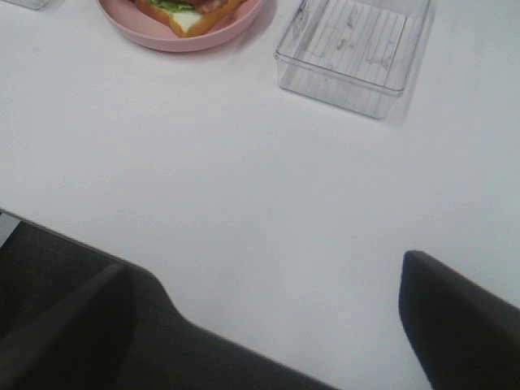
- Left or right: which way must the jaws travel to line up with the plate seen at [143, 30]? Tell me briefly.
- Easy: left.
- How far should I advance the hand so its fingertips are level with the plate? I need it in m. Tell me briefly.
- Still 0.408 m.
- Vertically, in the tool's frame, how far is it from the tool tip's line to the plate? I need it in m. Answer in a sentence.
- Move 0.065 m up.
